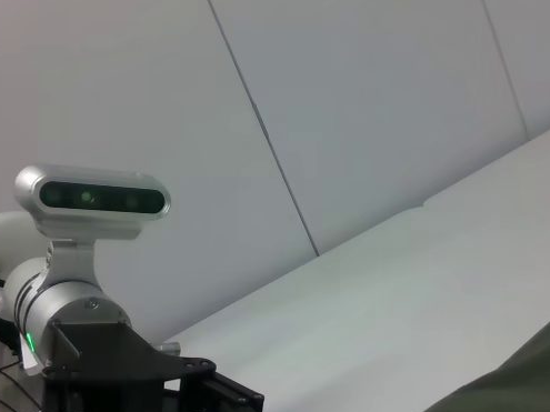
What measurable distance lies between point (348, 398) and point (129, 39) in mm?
545

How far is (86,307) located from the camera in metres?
0.490

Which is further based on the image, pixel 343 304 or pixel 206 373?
pixel 343 304

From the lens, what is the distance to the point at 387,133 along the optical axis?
997 mm

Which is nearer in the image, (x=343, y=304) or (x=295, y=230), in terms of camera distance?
(x=343, y=304)

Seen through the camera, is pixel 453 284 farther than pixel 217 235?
No

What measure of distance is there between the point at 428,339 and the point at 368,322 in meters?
0.095

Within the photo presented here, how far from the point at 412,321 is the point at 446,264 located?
119mm

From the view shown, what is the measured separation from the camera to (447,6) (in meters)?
1.007

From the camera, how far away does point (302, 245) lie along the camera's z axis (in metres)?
0.967

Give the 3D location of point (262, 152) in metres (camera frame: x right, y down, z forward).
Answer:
(-0.017, -0.074, 0.937)

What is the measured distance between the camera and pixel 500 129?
1.062 meters

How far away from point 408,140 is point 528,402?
625 mm

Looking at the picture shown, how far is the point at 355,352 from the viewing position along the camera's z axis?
2.020ft

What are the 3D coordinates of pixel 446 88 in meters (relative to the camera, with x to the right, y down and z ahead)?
(0.254, -0.175, 1.022)

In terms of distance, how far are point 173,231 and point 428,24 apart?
1.559ft

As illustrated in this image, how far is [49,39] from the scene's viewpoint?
2.727ft

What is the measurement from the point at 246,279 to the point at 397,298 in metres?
0.300

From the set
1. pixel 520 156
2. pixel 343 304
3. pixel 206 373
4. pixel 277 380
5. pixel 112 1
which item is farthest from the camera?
pixel 520 156

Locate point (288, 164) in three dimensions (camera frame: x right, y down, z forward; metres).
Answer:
(0.019, -0.058, 0.950)

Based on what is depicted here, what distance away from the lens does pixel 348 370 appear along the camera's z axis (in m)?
0.591

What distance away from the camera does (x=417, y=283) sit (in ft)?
2.324

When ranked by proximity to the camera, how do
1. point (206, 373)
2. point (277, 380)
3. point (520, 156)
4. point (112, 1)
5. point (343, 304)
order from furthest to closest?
point (520, 156) > point (112, 1) > point (343, 304) > point (277, 380) > point (206, 373)
